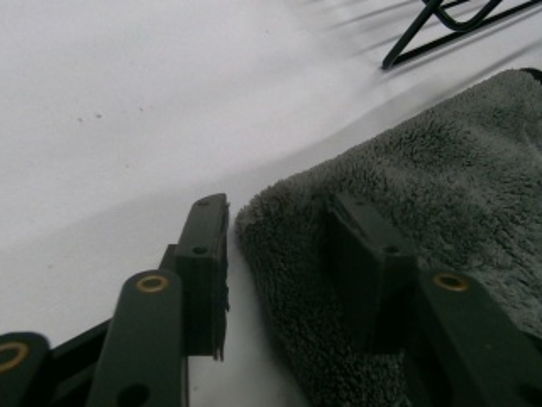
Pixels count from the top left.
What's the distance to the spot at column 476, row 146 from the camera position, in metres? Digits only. 0.128
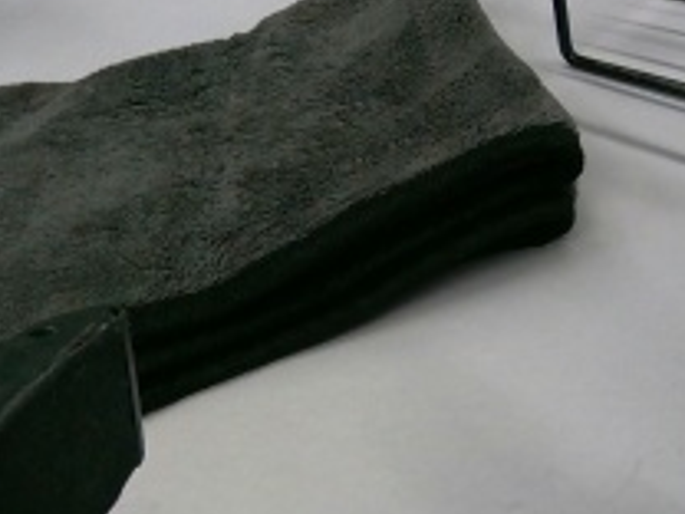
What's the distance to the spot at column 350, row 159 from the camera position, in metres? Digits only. 0.199
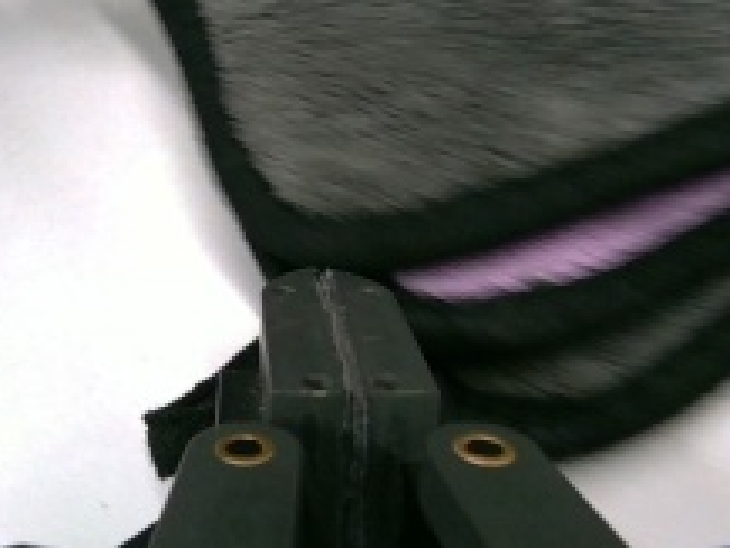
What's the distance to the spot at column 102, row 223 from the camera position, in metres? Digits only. 0.148
